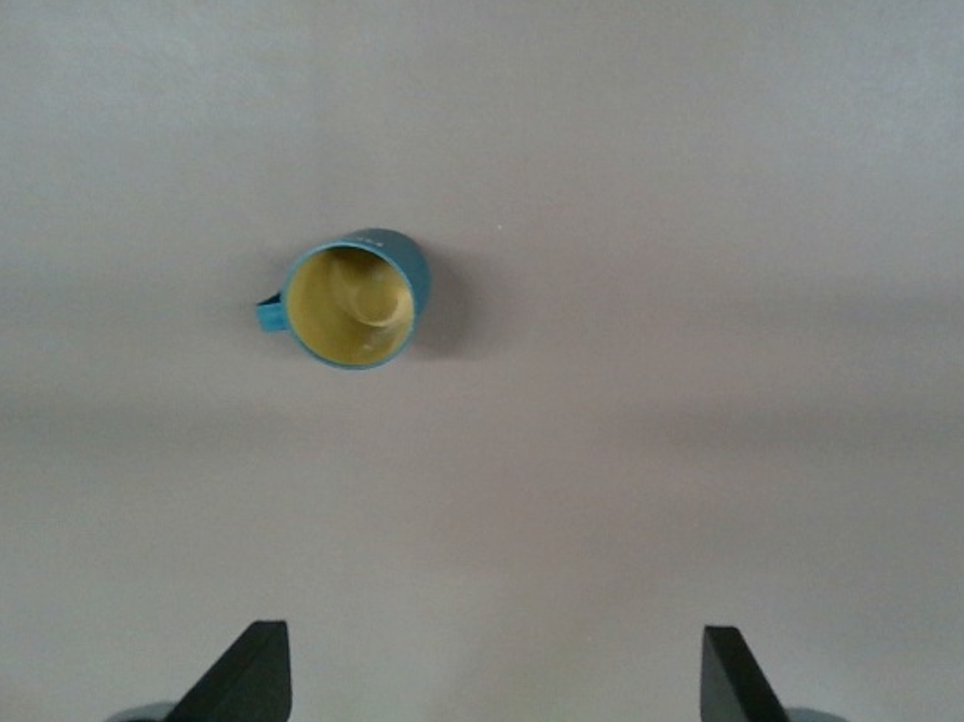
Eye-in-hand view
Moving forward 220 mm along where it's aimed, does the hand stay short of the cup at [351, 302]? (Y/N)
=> Y
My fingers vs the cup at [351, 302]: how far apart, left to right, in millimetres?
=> My estimate is 134 mm to the left.
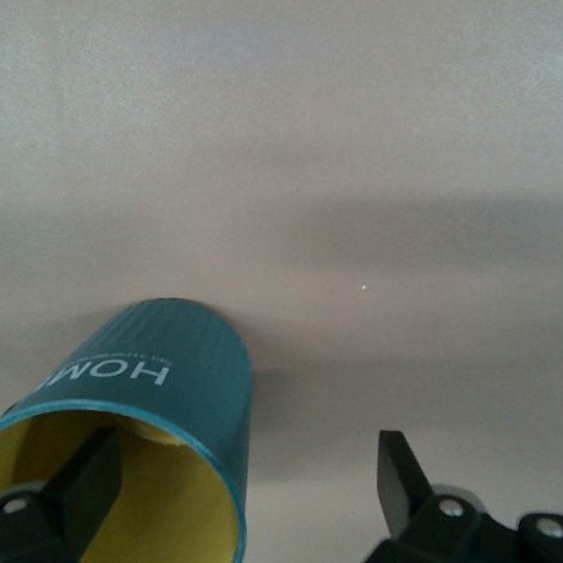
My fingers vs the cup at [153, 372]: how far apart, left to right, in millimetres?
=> My estimate is 29 mm to the left.
